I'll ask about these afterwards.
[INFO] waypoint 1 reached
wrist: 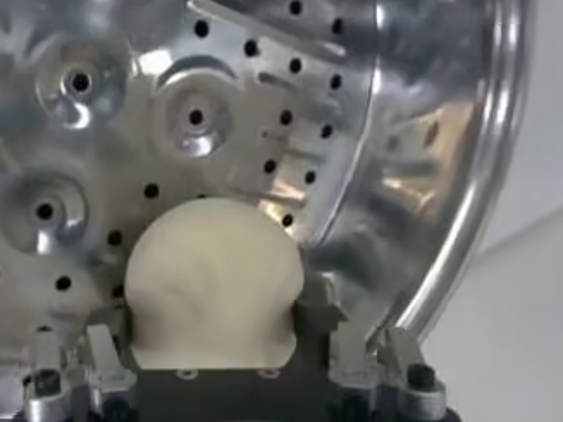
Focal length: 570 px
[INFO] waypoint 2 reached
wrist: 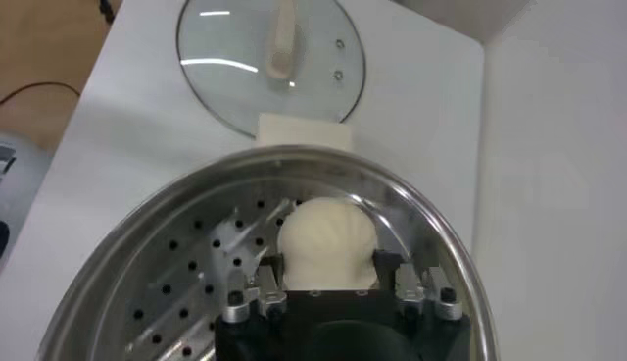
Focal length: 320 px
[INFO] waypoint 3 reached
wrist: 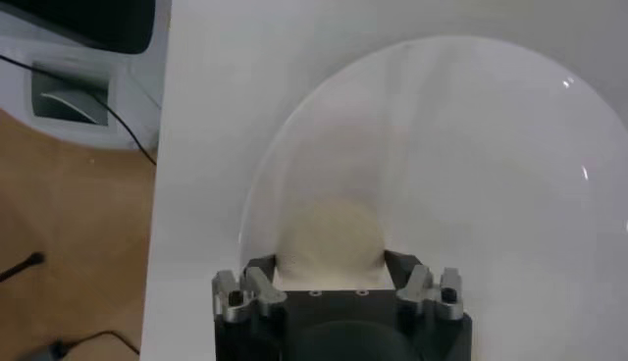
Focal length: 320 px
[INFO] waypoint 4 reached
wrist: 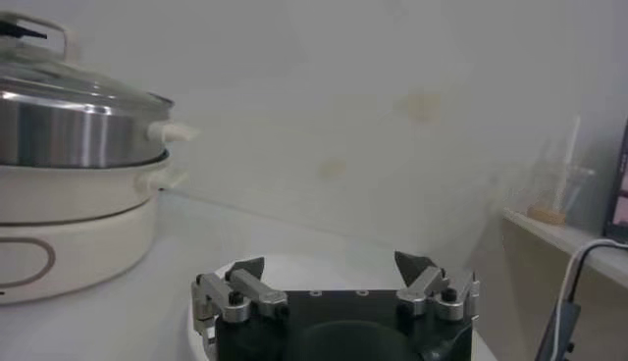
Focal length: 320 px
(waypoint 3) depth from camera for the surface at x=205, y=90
Approx. 24.6 centimetres
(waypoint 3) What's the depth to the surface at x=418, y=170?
Approx. 24.9 centimetres
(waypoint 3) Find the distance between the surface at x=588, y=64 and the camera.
Approx. 25.8 centimetres
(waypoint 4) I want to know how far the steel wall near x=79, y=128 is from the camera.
Approx. 30.4 centimetres
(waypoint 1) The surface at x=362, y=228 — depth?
Approx. 27.3 centimetres
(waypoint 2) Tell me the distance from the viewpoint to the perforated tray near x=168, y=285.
Approx. 25.2 centimetres
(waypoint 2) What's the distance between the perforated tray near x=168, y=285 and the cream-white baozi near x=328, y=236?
Approx. 13.5 centimetres
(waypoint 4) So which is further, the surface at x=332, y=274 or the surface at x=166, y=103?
The surface at x=332, y=274
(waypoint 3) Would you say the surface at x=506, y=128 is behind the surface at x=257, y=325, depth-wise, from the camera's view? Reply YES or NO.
YES
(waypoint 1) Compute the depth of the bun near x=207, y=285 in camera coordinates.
Approx. 22.2 centimetres
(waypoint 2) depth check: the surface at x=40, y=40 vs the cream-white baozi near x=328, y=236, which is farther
The surface at x=40, y=40
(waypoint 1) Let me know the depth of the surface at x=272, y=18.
Approx. 23.4 centimetres
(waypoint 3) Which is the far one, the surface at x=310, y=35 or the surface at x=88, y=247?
The surface at x=88, y=247
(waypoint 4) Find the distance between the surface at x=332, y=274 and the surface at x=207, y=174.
Approx. 36.4 centimetres
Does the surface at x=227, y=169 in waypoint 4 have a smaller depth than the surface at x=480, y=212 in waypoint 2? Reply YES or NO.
NO
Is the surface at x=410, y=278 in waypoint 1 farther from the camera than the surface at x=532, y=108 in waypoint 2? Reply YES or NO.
NO
